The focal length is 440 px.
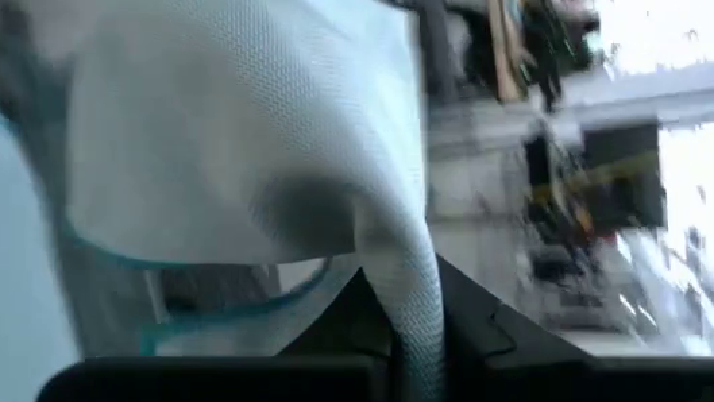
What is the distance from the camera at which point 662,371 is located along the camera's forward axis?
3.5 cm

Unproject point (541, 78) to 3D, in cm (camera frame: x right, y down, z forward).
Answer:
(100.0, -66.2, 234.0)

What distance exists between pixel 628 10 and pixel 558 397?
332.2cm

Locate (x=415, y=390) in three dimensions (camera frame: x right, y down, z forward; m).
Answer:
(0.009, 0.031, 0.071)

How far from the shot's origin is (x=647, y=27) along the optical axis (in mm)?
2628

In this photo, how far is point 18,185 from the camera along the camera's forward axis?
0.207 metres

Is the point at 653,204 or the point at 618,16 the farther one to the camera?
the point at 618,16

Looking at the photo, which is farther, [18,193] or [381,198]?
[18,193]

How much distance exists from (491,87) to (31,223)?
218.4cm

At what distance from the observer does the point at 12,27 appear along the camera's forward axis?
224mm

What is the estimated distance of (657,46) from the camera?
263.1cm

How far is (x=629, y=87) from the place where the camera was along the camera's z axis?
2.705m

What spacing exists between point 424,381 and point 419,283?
16 millimetres

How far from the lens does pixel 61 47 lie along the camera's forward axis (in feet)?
0.789

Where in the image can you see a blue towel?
[235, 149]

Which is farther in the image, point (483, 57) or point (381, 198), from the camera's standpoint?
point (483, 57)

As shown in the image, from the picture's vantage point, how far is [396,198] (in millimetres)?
82

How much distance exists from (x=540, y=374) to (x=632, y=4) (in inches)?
130.95
